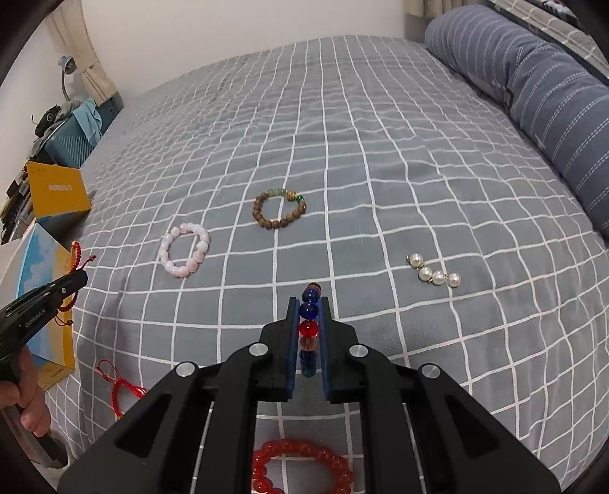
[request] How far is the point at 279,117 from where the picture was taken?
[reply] approx. 0.403 m
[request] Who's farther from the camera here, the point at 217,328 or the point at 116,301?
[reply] the point at 116,301
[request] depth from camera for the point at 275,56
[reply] approx. 0.643 m
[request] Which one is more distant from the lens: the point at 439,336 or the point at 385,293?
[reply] the point at 385,293
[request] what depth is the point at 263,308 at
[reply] approx. 0.187 m
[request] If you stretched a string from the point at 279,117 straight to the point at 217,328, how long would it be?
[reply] approx. 0.392 m
